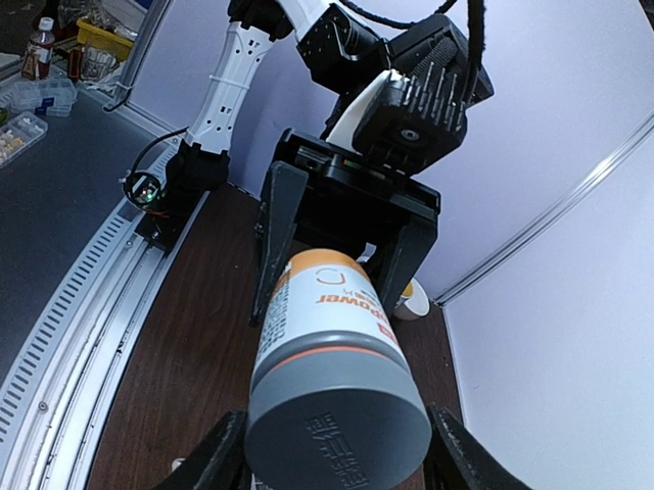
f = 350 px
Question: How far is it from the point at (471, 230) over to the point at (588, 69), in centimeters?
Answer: 50.7 cm

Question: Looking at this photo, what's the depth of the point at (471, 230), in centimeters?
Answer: 86.1 cm

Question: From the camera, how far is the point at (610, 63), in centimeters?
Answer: 53.5 cm

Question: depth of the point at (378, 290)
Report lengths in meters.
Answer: 0.170 m

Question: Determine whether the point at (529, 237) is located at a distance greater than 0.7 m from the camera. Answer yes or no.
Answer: yes

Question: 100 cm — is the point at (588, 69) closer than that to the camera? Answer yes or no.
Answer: yes

